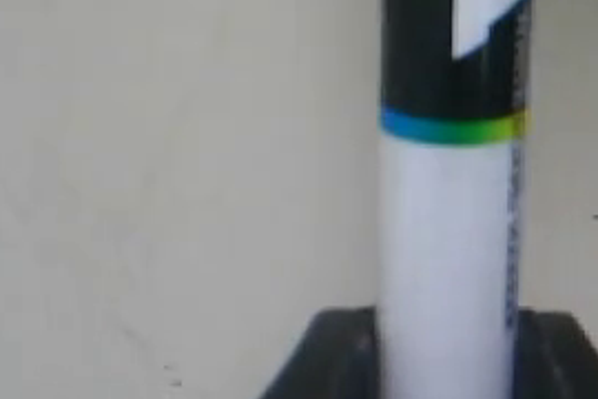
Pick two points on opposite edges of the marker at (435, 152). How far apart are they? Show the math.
Physical size ≈ 1.3 cm
Opposite edges: (381, 151), (521, 154)
Apparent size = √((521 - 381)² + (154 - 151)²) = 140 px
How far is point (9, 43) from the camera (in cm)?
19.0
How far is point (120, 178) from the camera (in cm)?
20.1
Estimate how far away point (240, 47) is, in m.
0.181
